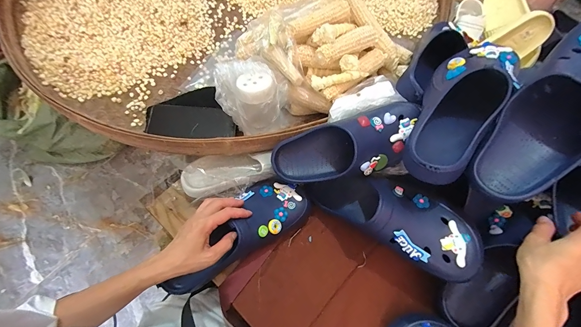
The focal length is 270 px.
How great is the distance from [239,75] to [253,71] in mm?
26

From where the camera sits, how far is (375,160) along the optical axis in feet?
1.48

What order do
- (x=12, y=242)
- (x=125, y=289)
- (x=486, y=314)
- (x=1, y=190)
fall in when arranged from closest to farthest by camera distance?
(x=125, y=289) → (x=486, y=314) → (x=12, y=242) → (x=1, y=190)

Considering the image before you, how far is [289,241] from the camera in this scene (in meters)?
0.54

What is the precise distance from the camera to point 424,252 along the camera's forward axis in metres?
0.42

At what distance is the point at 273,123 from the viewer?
0.53 meters

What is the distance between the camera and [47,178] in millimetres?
1367

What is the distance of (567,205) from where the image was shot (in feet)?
1.33

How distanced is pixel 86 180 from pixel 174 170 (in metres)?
1.04

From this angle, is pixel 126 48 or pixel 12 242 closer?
pixel 126 48

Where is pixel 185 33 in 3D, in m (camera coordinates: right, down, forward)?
(-0.273, -0.337, 0.707)

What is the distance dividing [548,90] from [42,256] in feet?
5.62

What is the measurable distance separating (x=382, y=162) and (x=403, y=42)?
435 mm

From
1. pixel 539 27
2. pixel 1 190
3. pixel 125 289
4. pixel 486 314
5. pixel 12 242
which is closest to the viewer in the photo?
pixel 125 289

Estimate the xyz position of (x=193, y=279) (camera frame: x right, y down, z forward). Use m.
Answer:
(-0.165, 0.197, 0.467)

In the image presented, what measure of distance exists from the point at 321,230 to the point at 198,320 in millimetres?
285

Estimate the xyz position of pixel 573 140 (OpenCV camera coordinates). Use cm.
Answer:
(37.8, -3.1, 37.0)

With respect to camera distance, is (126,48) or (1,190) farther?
(1,190)

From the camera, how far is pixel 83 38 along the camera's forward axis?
2.286 ft

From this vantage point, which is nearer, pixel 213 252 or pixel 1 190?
pixel 213 252

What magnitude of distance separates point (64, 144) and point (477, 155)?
1540 millimetres

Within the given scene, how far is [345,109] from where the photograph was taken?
0.50 m

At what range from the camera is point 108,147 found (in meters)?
1.31
